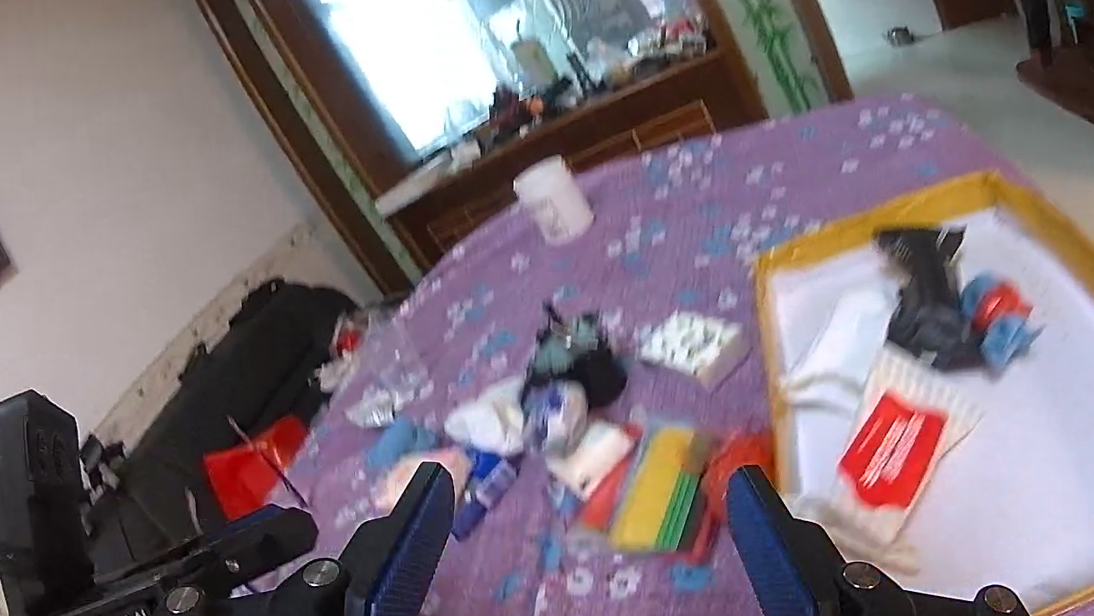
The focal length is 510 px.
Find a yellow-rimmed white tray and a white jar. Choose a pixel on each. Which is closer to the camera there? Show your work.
Yellow-rimmed white tray: pixel (1002, 190), depth ≈ 28.7 cm
White jar: pixel (553, 198), depth ≈ 71.2 cm
Comparison: 28.7 < 71.2
Closer to the camera: yellow-rimmed white tray
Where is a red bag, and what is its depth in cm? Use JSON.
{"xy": [249, 469], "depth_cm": 97.8}
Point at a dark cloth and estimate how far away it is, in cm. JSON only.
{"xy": [923, 286], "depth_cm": 26.8}
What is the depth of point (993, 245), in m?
0.298
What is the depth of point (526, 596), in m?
0.285
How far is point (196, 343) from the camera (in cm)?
134.9
